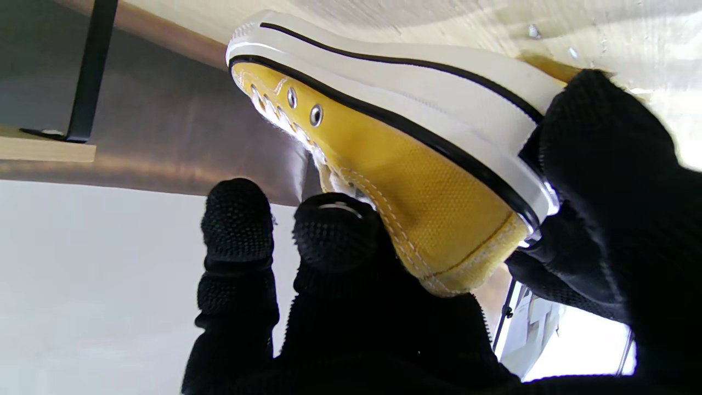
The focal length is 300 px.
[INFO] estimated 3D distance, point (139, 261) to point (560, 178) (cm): 46.5
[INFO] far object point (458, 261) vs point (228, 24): point (228, 24)
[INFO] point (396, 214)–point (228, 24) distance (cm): 34.1
